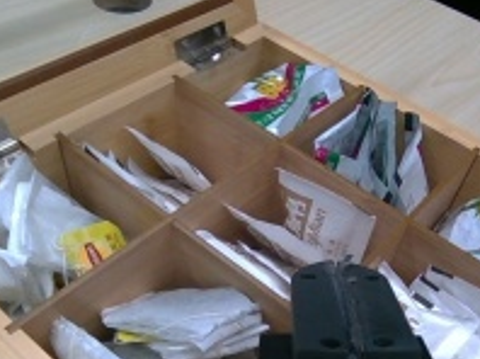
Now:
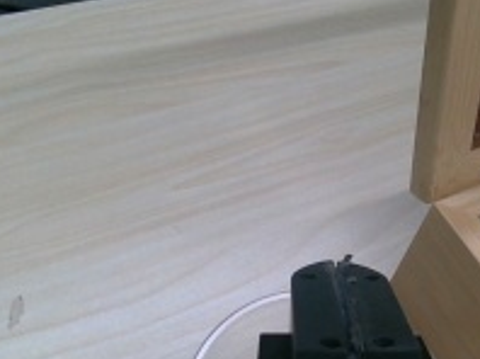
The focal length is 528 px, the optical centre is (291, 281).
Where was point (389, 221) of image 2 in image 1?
out of view
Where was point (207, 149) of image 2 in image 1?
out of view
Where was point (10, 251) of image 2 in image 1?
out of view
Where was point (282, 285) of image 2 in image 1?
out of view
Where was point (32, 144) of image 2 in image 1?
out of view
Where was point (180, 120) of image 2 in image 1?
out of view
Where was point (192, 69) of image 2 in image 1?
out of view
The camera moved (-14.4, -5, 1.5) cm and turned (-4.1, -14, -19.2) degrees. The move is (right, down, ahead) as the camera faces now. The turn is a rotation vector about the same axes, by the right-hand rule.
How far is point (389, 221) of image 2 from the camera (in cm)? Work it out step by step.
Match in image 1: out of view, so can't triangulate
Depth by eye ≈ 28.8 cm
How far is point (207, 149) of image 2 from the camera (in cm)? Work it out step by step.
Match in image 1: out of view, so can't triangulate
Depth by eye ≈ 30.2 cm
